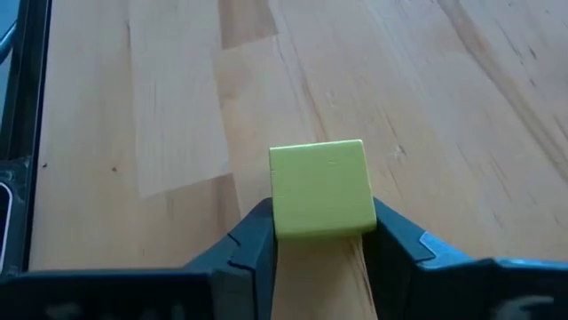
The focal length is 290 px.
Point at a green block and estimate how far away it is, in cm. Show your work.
Location: (322, 196)
Edges: (272, 194), (369, 186)
Apparent size = √((369 - 272)² + (194 - 186)²) = 97 px
Actual size ≈ 2.9 cm
Depth = focal length · actual size / apparent size = 290 · 2.9 / 97 = 8.7 cm
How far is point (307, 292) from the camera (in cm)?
10.6
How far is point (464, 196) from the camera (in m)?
0.113
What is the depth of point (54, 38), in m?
0.171
